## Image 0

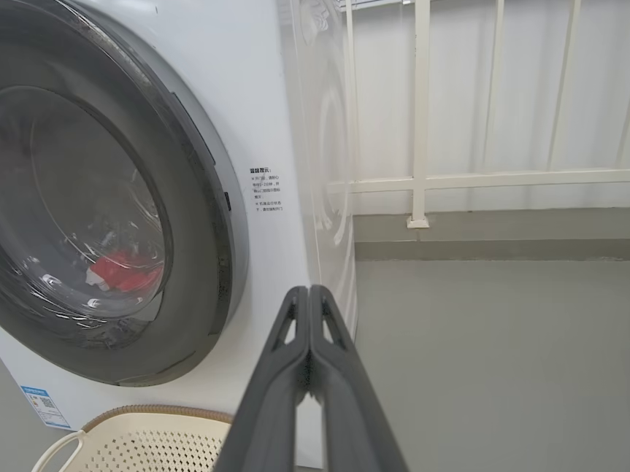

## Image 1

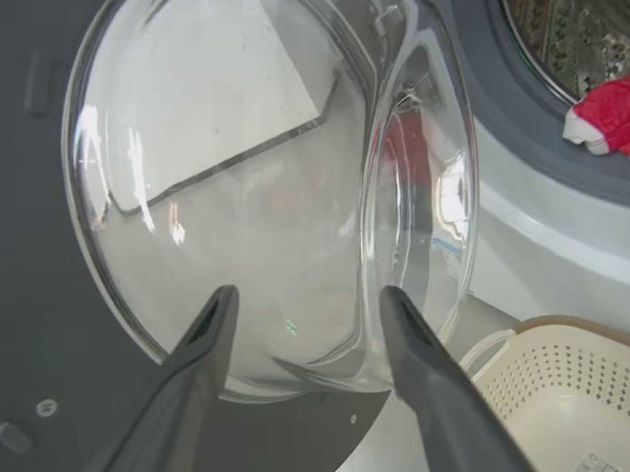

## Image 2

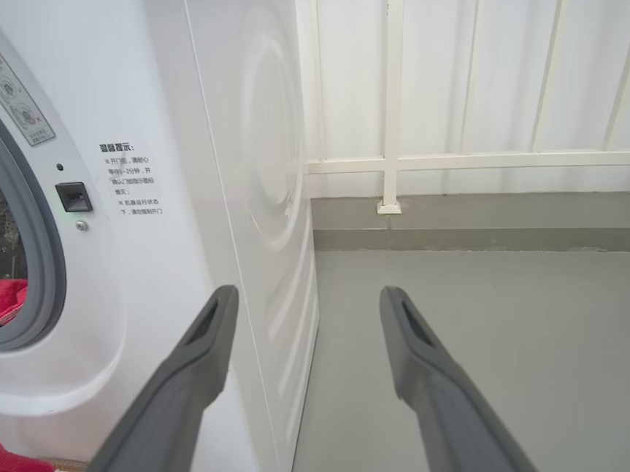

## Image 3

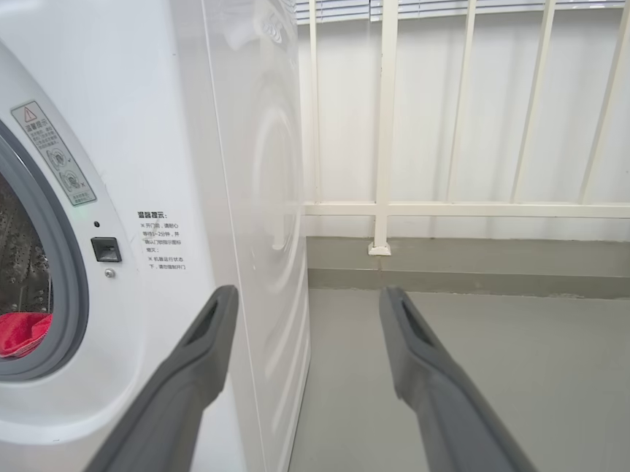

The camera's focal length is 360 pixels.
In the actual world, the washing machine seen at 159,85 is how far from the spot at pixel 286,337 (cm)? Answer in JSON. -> {"value_cm": 41.0}
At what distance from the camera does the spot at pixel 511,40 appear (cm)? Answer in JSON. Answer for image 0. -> {"value_cm": 121.2}
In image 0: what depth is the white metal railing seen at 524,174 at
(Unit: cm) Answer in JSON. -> {"value_cm": 124.5}
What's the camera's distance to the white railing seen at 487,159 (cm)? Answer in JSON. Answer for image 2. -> {"value_cm": 114.6}
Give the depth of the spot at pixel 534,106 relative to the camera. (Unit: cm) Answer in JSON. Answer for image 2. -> {"value_cm": 115.0}
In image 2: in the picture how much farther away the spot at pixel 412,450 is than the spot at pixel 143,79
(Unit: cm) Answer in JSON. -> {"value_cm": 34.1}
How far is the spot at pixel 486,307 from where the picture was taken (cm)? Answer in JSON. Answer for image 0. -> {"value_cm": 96.1}
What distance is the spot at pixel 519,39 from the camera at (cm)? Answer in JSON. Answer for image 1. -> {"value_cm": 39.3}
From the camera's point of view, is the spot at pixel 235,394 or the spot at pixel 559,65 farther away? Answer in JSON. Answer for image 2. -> {"value": "spot at pixel 559,65"}
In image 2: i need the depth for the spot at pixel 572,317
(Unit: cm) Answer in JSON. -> {"value_cm": 79.6}
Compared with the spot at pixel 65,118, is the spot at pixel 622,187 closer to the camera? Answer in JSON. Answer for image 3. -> {"value": false}
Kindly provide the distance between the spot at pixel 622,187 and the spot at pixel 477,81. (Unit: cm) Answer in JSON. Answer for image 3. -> {"value_cm": 59.9}
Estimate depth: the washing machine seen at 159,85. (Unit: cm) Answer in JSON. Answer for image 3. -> {"value_cm": 22.3}
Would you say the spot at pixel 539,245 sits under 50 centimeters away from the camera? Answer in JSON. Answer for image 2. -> {"value": false}
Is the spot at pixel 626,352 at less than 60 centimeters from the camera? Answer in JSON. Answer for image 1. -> {"value": true}
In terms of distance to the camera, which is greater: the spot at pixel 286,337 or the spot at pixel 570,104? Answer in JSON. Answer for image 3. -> {"value": "spot at pixel 570,104"}
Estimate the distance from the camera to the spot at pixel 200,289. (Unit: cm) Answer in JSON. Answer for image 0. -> {"value_cm": 38.4}
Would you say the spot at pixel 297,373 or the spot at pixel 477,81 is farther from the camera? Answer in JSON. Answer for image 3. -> {"value": "spot at pixel 477,81"}
